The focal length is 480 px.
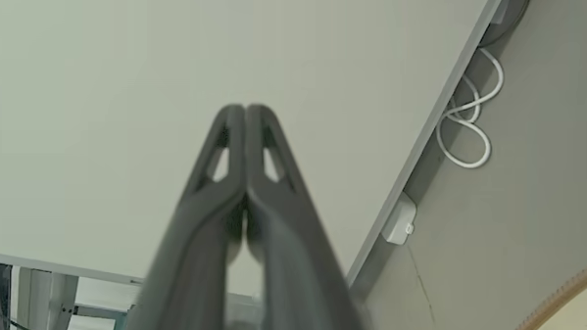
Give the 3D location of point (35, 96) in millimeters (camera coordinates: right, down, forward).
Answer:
(-412, -107, 725)

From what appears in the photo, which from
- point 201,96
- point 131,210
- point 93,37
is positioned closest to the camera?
point 93,37

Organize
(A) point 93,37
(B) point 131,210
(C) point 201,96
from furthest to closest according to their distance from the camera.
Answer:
1. (B) point 131,210
2. (C) point 201,96
3. (A) point 93,37

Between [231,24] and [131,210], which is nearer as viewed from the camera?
[231,24]

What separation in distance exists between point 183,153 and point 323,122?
0.809 feet

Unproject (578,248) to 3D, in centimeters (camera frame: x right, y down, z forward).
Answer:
(34.8, 10.0, 63.2)

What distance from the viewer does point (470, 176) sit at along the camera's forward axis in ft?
2.786

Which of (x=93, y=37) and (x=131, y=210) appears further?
(x=131, y=210)

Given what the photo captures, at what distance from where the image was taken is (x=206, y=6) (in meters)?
0.677

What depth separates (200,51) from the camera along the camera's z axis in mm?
717

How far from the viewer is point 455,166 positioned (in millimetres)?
898

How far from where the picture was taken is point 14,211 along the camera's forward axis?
0.851m

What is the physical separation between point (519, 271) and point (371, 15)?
422 millimetres

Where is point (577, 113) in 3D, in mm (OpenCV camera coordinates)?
(374, -70, 658)

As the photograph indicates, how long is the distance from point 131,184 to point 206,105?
0.212 m

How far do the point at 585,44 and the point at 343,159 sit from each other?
405mm

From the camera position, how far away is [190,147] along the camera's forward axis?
2.690ft

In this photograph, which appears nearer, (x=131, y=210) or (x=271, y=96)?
(x=271, y=96)

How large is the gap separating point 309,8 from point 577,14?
374 mm

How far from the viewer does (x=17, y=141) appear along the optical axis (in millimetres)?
768

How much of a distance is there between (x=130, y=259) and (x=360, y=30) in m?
0.619

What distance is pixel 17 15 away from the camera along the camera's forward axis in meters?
0.643

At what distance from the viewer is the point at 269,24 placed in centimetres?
70.8
